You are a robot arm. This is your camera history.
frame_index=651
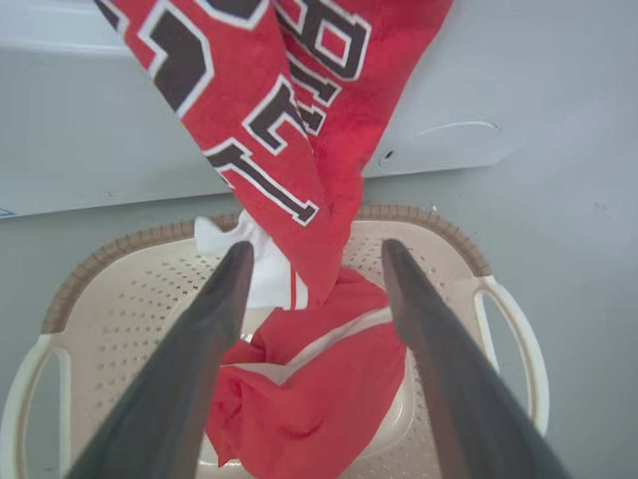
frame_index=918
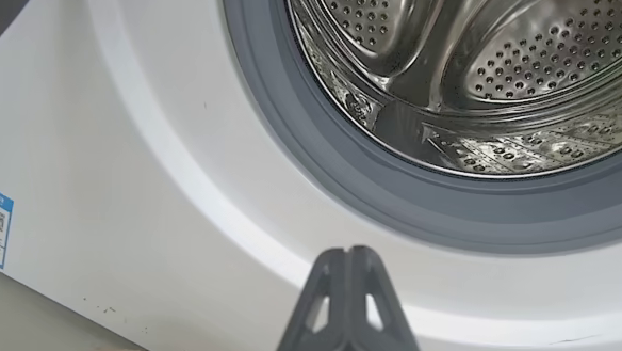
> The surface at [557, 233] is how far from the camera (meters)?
0.345
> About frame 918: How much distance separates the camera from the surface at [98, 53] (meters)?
0.349
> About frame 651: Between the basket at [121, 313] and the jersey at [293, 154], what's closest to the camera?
jersey
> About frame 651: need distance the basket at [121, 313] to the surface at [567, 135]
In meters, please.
0.583
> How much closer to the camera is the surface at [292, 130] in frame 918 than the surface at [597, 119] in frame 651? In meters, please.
0.098
